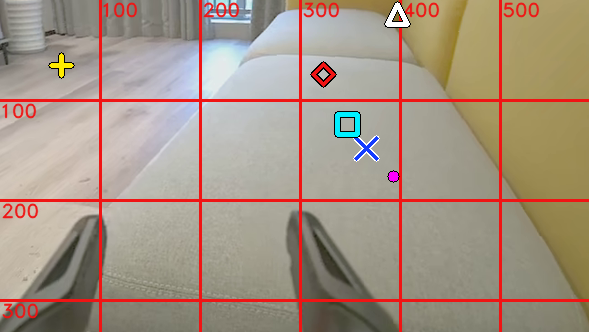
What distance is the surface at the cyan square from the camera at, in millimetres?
857mm.
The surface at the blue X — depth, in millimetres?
758mm.
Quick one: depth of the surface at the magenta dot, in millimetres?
675mm.
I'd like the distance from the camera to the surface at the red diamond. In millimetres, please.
1189mm.
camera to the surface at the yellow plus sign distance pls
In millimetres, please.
2633mm.
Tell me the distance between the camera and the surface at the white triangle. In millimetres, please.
2495mm.
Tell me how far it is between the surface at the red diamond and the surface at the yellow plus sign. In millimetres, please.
2142mm.
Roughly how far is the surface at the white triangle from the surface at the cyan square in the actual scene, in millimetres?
1826mm.
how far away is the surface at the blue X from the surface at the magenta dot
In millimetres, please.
96mm.
